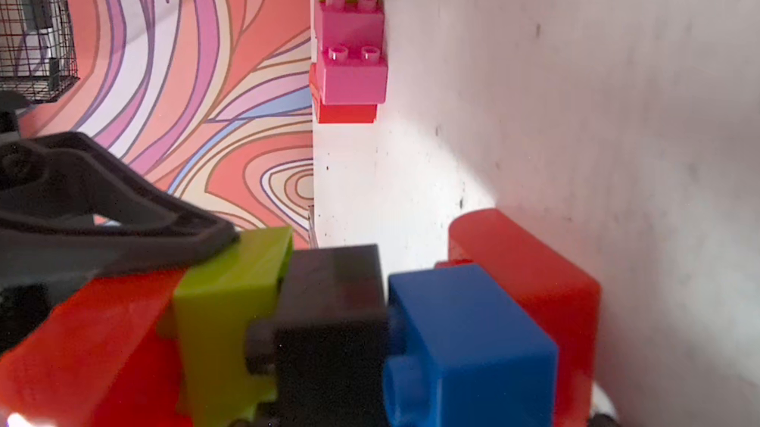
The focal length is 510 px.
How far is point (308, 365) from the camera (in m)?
0.085
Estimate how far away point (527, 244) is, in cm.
11.8
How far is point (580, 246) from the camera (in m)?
0.106
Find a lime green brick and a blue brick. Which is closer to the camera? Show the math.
Lime green brick: at (225, 296), depth ≈ 9.8 cm
Blue brick: at (472, 366), depth ≈ 7.3 cm
Depths: 7.3 < 9.8
Closer: blue brick
